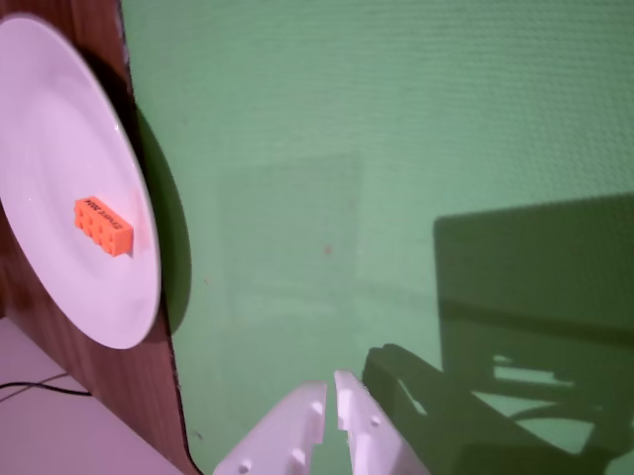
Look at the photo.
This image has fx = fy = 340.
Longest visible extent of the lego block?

approx. 4.0 cm

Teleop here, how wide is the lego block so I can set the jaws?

approx. 1.8 cm

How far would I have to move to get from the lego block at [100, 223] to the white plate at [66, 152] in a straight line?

approx. 6.1 cm

